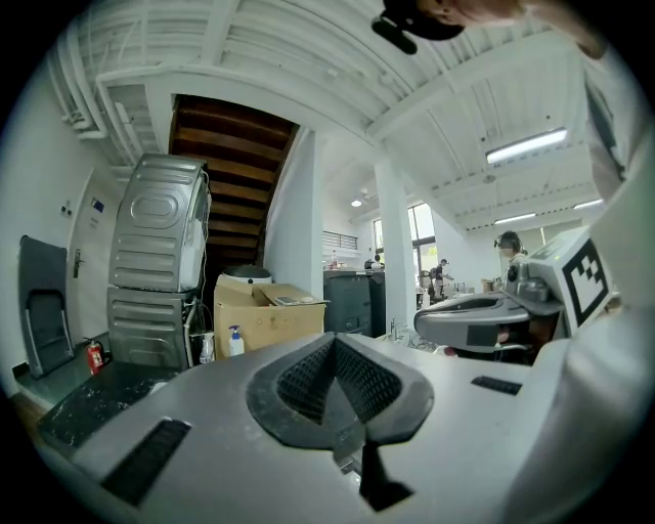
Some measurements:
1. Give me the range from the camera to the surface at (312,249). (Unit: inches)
42.6 inches
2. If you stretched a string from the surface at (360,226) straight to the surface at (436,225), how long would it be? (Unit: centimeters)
321.6 centimeters
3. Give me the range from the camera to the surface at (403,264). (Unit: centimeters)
134.8 centimeters
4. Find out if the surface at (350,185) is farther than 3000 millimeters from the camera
Yes
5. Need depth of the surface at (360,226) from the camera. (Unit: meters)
6.964 meters
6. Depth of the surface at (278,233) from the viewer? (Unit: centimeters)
184.1 centimeters
